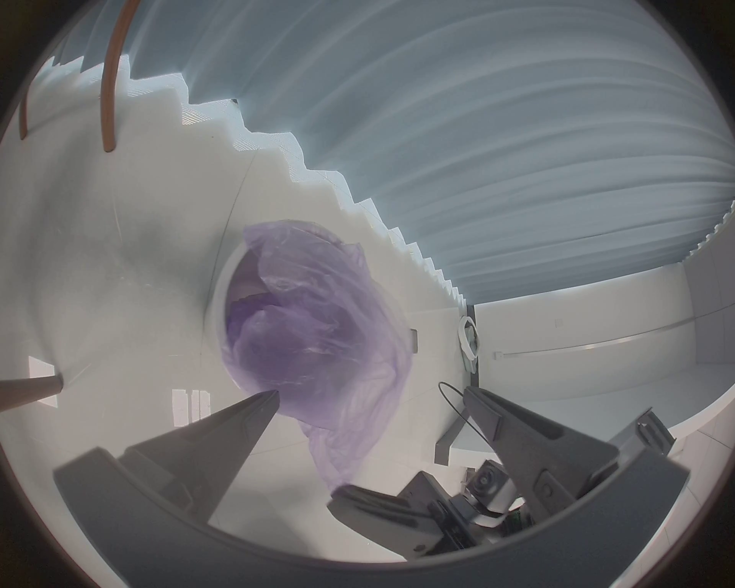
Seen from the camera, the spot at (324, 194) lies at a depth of 0.604 metres.
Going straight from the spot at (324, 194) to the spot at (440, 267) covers 0.886 metres.
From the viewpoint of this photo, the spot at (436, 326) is 1.212 metres away.
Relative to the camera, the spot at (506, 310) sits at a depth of 1.780 metres.
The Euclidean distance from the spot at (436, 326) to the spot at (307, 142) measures 1.150 metres.
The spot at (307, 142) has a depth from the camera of 0.476 metres.
